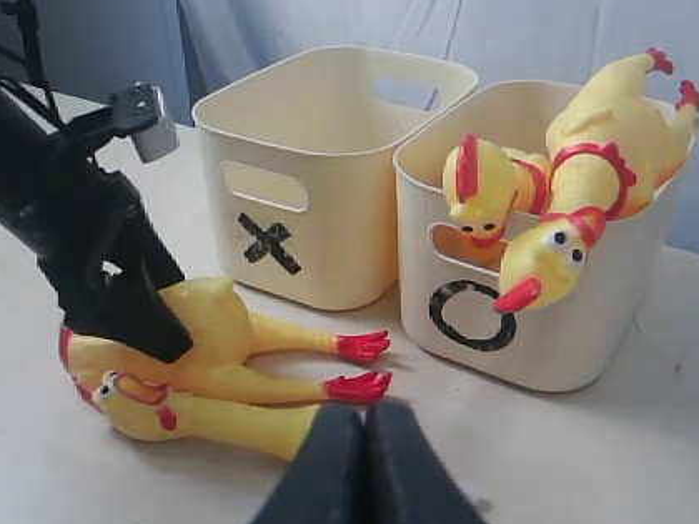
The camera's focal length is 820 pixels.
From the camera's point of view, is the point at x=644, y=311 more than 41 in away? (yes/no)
No.
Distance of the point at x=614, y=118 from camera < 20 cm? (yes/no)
No.
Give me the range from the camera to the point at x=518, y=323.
54.4 cm.
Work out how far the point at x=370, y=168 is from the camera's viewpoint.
57.8 cm.
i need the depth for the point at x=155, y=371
53.5 cm.
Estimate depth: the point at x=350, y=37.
103.9 cm.
